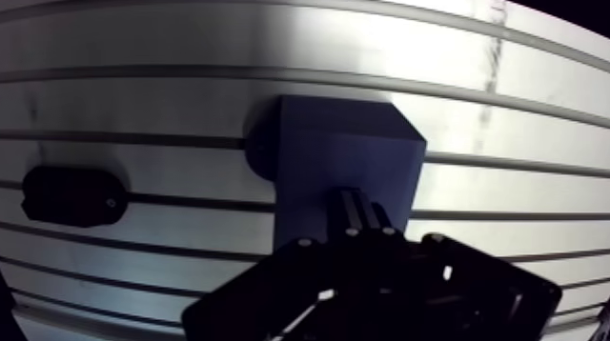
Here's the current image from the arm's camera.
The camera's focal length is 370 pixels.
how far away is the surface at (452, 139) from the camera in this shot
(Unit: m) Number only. 0.252
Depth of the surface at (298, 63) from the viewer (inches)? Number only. 8.9
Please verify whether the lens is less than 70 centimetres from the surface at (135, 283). yes
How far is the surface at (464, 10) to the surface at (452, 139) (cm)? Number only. 9.3
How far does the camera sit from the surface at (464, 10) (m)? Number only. 0.211
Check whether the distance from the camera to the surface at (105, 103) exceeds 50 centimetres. no
